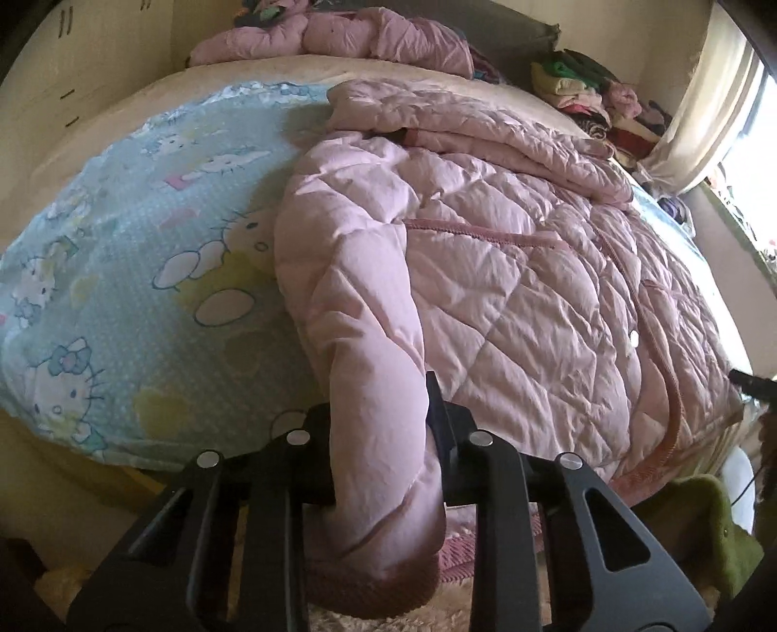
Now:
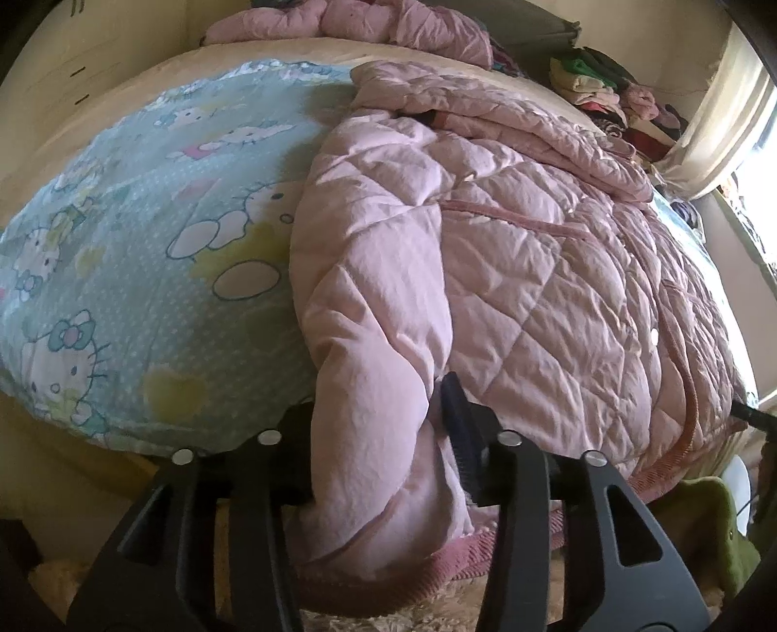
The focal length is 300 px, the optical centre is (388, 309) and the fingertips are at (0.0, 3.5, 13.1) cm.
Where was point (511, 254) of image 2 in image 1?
[473, 268]
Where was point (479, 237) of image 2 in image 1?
[440, 253]
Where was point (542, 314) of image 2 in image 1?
[506, 325]
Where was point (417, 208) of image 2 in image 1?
[387, 225]
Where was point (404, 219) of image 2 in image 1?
[378, 232]
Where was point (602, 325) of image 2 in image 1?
[571, 332]
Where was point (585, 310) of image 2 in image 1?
[552, 318]
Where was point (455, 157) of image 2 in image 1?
[423, 175]
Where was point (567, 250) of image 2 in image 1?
[535, 260]
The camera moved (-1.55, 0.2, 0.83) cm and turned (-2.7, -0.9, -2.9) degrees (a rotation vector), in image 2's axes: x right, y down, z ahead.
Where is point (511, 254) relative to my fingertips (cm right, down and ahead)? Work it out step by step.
In image 1: (473, 268)
Lens distortion: too large to triangulate
Depth by eye ≈ 15.0 cm
Right of the camera ≈ 6.6 cm
Down from the camera ≈ -2.9 cm
Offset = (right, down, depth) - fingertips = (6.6, -2.9, 15.0) - (0.0, 3.5, 13.1) = (6.6, -6.4, 1.9) cm
Is that point where the fingertips would close? no
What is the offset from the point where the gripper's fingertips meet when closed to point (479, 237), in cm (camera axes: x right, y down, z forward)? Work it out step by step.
In image 1: (440, 253)
Lens distortion: too large to triangulate
Depth by eye ≈ 15.5 cm
Right of the camera ≈ 4.9 cm
Down from the camera ≈ -3.9 cm
Offset = (right, down, depth) - fingertips = (4.9, -3.9, 15.5) - (0.0, 3.5, 13.1) = (4.9, -7.4, 2.4) cm
Is that point where the fingertips would close? no
